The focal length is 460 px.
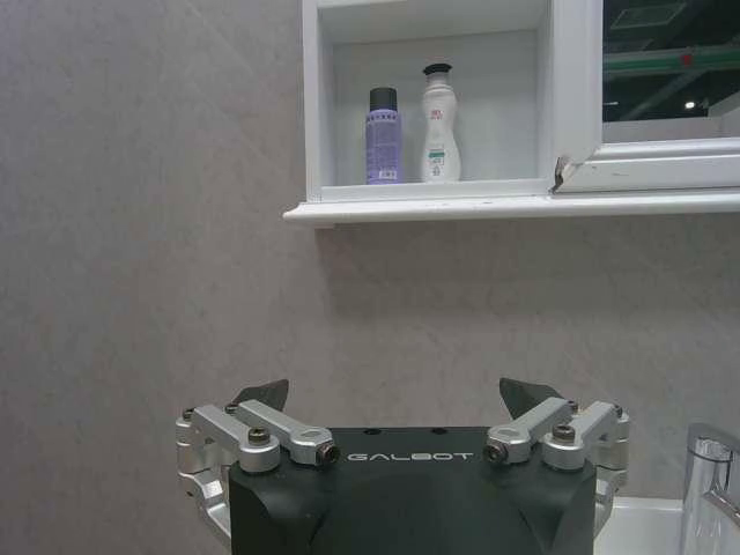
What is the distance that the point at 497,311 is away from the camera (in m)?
0.607

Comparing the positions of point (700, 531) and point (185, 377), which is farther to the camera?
point (185, 377)

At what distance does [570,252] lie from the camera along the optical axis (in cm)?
59.3

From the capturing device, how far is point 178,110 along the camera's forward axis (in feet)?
2.134

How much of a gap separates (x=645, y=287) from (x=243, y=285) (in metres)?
0.539

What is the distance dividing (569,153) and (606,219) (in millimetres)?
134

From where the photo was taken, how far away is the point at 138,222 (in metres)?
0.662

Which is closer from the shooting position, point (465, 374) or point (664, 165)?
point (664, 165)

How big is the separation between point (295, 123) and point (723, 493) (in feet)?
2.248

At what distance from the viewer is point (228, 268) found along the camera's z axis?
2.128 ft

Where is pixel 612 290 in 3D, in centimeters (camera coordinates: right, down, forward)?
(31.1, 0.9, 58.9)

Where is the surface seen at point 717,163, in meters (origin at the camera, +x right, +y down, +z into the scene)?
(0.357, -0.124, 0.468)

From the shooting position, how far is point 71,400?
684 millimetres

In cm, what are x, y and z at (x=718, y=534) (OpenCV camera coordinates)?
(38.9, 28.3, 50.9)

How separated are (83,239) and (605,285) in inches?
29.10

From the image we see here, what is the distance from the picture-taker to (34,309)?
684 millimetres

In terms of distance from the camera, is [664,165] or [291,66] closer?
[664,165]

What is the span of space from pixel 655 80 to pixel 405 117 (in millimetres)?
305

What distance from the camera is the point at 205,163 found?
64.8 cm

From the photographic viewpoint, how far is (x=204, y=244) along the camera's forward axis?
2.139 ft

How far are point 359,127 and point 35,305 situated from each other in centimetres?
55.5
